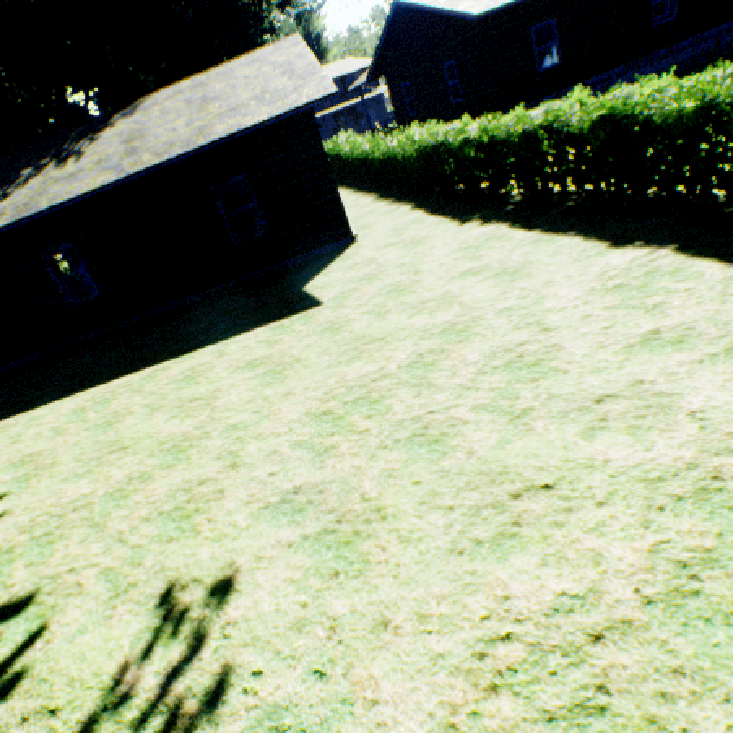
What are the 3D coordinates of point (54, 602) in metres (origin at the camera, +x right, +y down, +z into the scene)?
(-2.94, 2.21, 4.61)

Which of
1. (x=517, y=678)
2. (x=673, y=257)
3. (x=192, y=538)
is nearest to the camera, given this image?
(x=517, y=678)

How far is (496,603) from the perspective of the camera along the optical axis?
11.2ft

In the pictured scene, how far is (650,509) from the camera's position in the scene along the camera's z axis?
12.2 feet

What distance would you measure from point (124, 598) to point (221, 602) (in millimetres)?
1053

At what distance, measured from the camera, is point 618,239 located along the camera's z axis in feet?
27.2

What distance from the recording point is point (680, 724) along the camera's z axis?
8.54 ft

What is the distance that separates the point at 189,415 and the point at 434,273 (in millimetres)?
5036

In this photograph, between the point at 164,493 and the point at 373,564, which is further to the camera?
the point at 164,493

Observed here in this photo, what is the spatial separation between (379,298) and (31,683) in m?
7.28

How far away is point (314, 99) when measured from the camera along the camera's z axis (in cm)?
1152

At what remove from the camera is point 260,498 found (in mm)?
5125

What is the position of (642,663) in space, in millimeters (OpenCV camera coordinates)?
(1414, 1544, 2877)

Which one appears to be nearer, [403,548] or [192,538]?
[403,548]

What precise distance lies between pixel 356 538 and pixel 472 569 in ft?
3.23

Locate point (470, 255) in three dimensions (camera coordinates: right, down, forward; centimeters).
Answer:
(188, -206, 992)

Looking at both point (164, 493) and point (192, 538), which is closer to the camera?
point (192, 538)

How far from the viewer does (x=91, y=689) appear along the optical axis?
11.9 ft

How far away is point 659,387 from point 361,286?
252 inches

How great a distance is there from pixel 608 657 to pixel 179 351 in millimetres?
9325

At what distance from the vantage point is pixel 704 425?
14.1 ft

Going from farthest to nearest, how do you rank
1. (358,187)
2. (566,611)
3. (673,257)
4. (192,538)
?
1. (358,187)
2. (673,257)
3. (192,538)
4. (566,611)

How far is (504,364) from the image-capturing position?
6.01m
